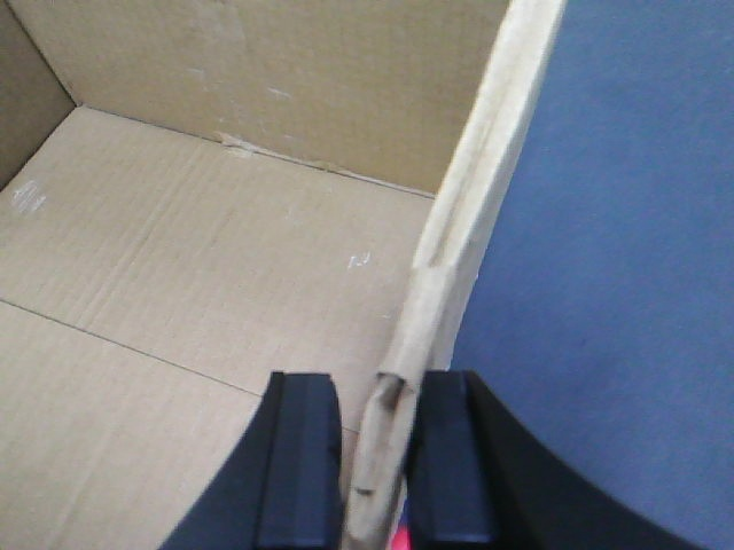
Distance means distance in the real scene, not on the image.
Euclidean point 436,499–point 694,33	26 inches
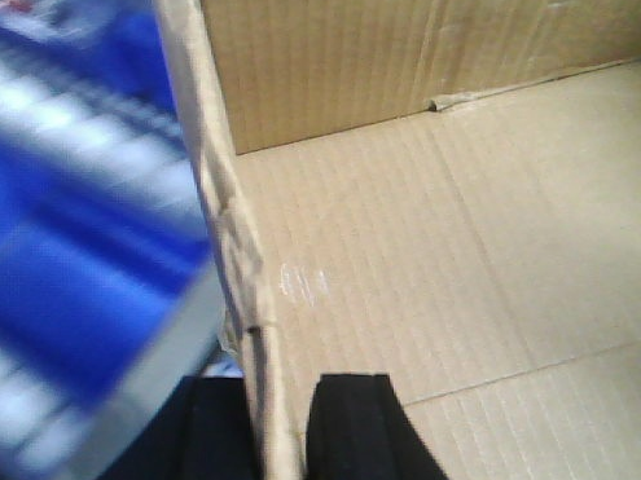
Euclidean point 399,373–point 613,347	4 inches
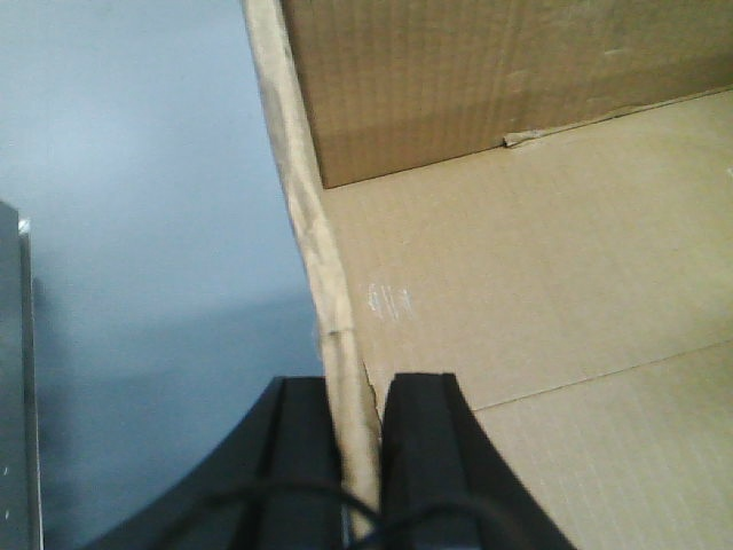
Euclidean point 458,504–point 518,426	9 inches
